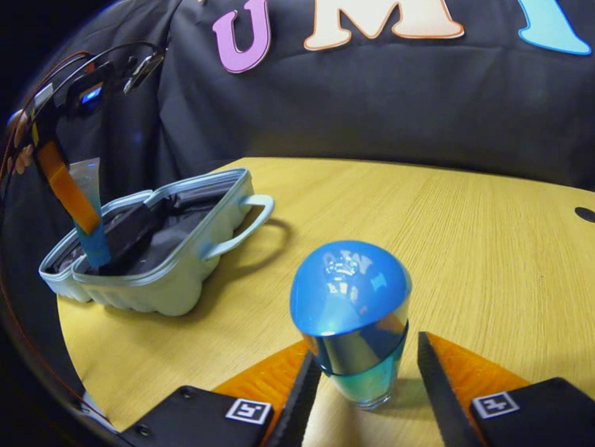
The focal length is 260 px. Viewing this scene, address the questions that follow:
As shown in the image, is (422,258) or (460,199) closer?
(422,258)

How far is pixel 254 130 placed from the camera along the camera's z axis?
2.386 feet

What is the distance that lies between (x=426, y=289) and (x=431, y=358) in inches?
5.26

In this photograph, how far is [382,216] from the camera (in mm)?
353

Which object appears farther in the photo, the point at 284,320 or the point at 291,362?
the point at 284,320

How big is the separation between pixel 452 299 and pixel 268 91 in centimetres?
68.8

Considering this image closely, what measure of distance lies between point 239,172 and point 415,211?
305 millimetres

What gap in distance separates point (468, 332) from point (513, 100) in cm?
49.4

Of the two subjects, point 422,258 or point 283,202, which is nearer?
point 422,258

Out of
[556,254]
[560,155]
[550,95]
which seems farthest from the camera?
[560,155]

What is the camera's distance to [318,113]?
579 mm

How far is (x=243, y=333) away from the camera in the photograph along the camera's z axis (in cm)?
22.2

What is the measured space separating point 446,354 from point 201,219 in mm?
424

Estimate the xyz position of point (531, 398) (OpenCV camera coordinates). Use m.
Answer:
(0.069, 0.067, 0.035)

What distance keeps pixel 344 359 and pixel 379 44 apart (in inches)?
23.91

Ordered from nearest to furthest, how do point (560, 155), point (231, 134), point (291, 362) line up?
point (291, 362) < point (560, 155) < point (231, 134)

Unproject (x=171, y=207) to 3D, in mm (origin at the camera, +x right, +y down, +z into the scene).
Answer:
(-266, -39, 484)

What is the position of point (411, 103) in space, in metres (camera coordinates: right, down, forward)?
(0.220, -0.292, 0.442)

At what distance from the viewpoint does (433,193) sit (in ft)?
1.254

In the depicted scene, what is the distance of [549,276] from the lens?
163 mm

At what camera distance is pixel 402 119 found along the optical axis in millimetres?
474

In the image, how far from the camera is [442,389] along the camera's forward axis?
71 mm

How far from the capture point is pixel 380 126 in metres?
0.511
